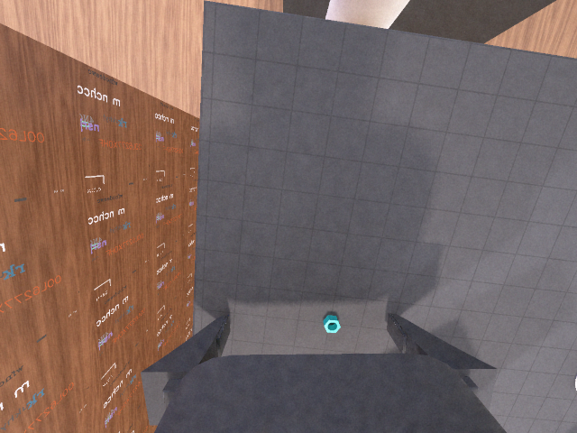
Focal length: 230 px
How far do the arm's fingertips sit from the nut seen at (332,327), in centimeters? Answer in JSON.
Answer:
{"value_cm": 1.7}
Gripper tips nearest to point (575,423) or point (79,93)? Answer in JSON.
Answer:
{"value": "point (575,423)"}
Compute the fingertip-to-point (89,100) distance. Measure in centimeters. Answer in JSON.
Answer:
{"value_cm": 37.0}
